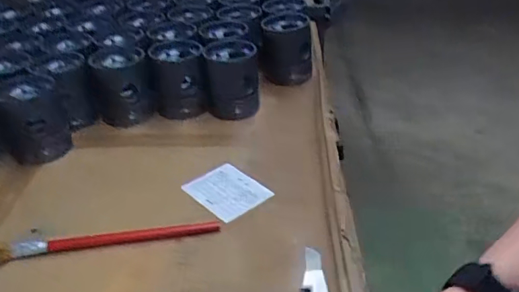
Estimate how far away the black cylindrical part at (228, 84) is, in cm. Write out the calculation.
Endpoints: (230, 39), (230, 120)
True size: about 14.8 cm
Size in the image = 120 - 39 = 81 px
Focal length: about 510 px
Depth = focal length * true size / size in the image = 510 * 14.8 / 81 = 93.2 cm
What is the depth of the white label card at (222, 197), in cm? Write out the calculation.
Endpoints: (181, 186), (274, 194)
True size: about 13.3 cm
Size in the image = sqrt((274 - 181)^2 + (194 - 186)^2) = 93 px
Depth = focal length * true size / size in the image = 510 * 13.3 / 93 = 72.9 cm
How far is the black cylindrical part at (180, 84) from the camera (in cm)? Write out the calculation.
Endpoints: (177, 39), (177, 119)
True size: about 14.4 cm
Size in the image = 119 - 39 = 80 px
Depth = focal length * true size / size in the image = 510 * 14.4 / 80 = 91.8 cm
